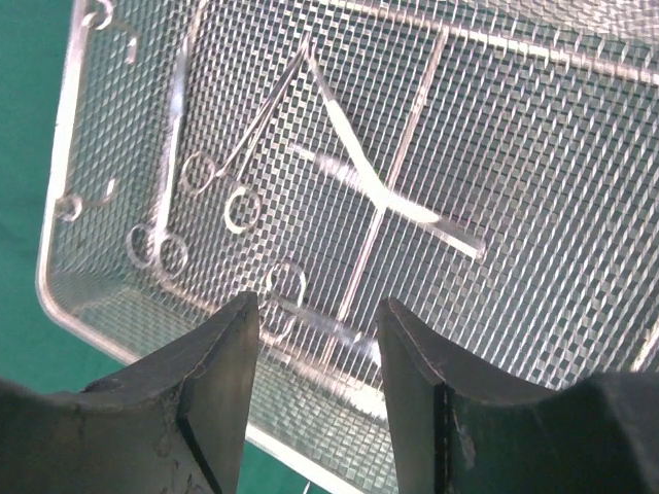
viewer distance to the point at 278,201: 28 centimeters
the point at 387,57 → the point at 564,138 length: 10 centimeters
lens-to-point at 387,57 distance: 24 centimeters
